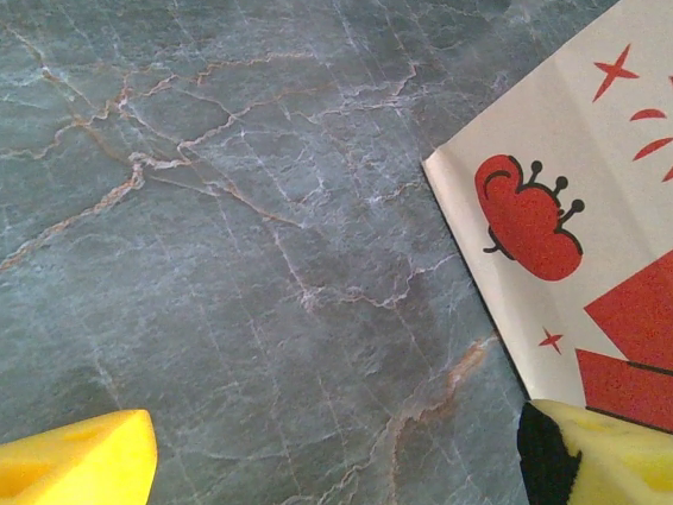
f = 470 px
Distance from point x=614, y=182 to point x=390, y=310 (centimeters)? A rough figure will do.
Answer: 7 centimeters
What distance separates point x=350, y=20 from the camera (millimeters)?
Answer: 163 millimeters
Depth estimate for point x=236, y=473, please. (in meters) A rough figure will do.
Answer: 0.10 meters
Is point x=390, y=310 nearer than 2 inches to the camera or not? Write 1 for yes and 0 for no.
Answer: 0
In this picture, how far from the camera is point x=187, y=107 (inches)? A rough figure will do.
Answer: 5 inches
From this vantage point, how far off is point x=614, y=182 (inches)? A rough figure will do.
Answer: 5 inches
